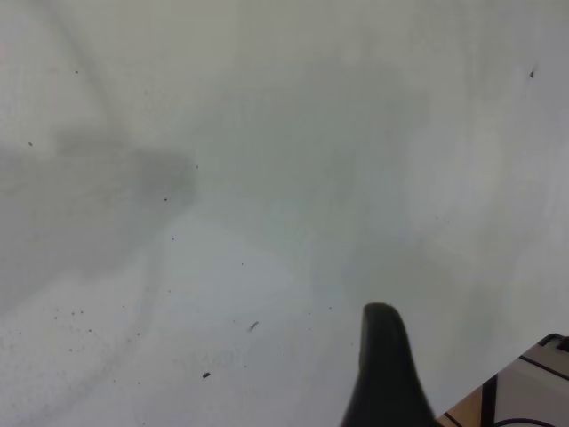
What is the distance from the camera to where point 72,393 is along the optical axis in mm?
224

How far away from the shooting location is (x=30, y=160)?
191mm

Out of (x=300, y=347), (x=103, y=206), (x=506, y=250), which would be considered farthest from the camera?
(x=506, y=250)

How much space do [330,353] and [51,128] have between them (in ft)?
0.648

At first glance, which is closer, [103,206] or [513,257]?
[103,206]

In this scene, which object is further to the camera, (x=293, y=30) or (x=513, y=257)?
(x=513, y=257)

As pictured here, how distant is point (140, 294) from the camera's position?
231 mm

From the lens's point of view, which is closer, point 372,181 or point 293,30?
point 293,30

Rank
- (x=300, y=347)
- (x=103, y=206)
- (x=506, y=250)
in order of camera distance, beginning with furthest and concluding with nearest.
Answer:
(x=506, y=250) → (x=300, y=347) → (x=103, y=206)

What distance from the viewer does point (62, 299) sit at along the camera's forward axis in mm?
211

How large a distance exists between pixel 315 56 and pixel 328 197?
72mm

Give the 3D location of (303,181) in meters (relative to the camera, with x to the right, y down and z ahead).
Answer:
(0.006, -0.019, 0.271)

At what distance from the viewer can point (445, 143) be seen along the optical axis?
0.333m

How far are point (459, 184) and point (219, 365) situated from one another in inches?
7.55

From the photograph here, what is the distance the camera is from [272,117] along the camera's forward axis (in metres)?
0.249

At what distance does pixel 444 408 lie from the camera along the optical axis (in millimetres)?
418

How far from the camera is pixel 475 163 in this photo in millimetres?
357

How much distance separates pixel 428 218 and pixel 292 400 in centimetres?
13.8

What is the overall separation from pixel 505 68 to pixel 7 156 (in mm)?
294

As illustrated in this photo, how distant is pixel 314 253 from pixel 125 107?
126 mm

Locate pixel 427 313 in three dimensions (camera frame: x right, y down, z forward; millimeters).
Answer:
(92, 63, 369)

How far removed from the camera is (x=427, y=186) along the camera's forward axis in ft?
1.091

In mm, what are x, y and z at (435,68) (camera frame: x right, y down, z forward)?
(81, -86, 309)
